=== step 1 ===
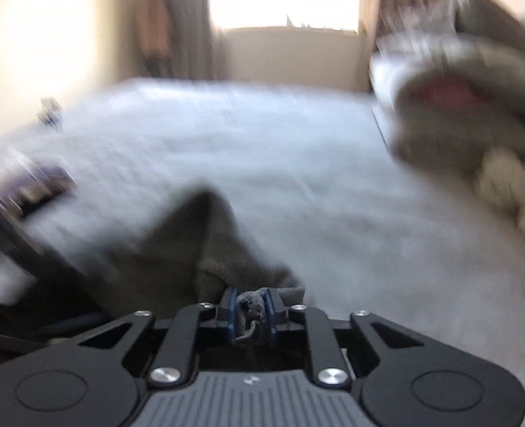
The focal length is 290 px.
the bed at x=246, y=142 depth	641 mm
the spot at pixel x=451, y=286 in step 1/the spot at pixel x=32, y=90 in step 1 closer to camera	The spot at pixel x=451, y=286 in step 1
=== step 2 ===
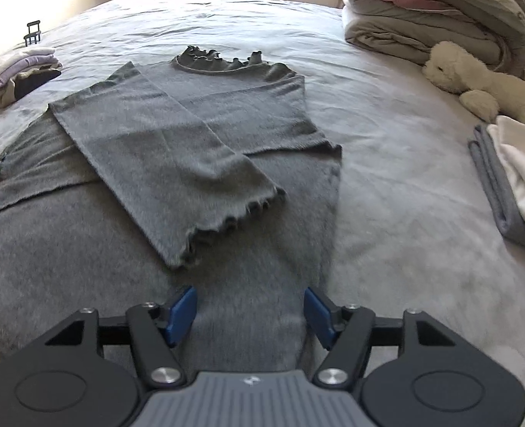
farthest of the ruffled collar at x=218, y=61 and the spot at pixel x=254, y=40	The spot at pixel x=254, y=40
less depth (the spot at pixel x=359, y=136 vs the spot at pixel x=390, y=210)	The spot at pixel x=390, y=210
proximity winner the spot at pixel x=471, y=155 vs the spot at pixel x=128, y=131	The spot at pixel x=128, y=131
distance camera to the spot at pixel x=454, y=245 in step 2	194 mm
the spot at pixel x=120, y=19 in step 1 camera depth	1943 mm
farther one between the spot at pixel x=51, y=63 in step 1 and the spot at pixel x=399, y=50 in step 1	The spot at pixel x=51, y=63 in step 1
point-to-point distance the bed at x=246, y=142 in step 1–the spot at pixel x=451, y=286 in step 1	514 mm
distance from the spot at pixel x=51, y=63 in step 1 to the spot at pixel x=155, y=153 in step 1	1891 mm
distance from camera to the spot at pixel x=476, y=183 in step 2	261 mm
